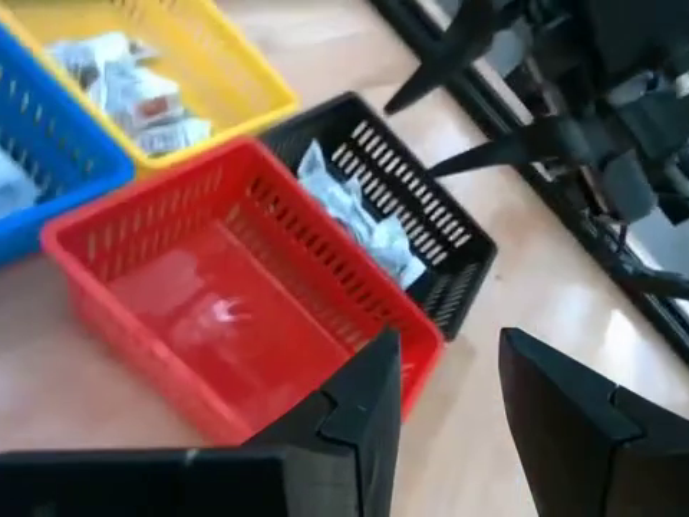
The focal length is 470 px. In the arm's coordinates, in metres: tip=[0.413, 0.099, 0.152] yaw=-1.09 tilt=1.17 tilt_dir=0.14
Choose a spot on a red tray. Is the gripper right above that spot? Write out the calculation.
Red tray: pixel (115, 308)
Spot straight below the gripper: (210, 483)
Offset right in the picture ~ -0.064 m
Offset up in the picture ~ 0.033 m
Picture right, in the arm's axes = (cos(yaw), sin(yaw)) = (cos(-1.09), sin(-1.09)) = (0.462, -0.887)
Picture up, in the arm's axes = (-sin(yaw), cos(yaw)) = (0.887, 0.462)
Move = offset right * picture right + offset up * picture up = -0.064 * (0.462, -0.887) + 0.033 * (0.887, 0.462) = (0.000, 0.072) m
Target = tip + move = (0.413, 0.099) + (0.000, 0.072) = (0.413, 0.171) m
Distance to move = sqrt(0.000**2 + 0.072**2) = 0.072 m
Lined up (within 0.02 m)? 0.072 >= 0.02, so no
